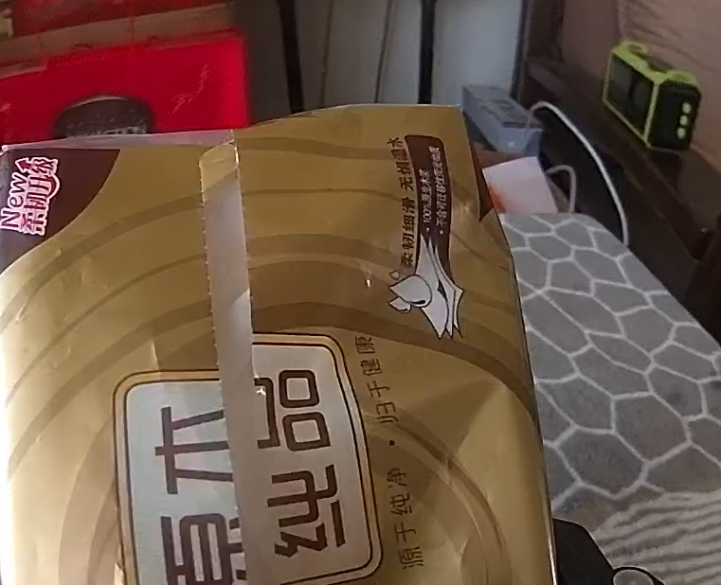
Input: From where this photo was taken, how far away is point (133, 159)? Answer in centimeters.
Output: ~9.2 cm.
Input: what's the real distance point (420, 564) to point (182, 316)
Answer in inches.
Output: ~2.0 in.
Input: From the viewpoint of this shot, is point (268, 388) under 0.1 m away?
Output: Yes.
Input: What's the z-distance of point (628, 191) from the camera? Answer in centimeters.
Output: ~58.5 cm.
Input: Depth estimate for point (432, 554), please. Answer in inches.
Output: ~3.0 in.
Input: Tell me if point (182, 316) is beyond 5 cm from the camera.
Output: Yes.
